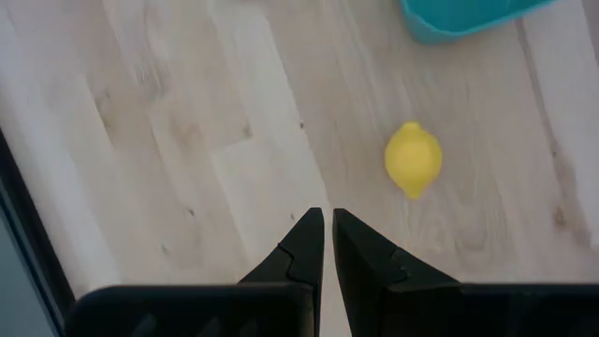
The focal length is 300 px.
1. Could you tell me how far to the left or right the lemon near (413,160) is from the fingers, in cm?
right: 7.2 cm
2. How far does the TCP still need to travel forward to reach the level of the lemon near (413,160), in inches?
4.6 in
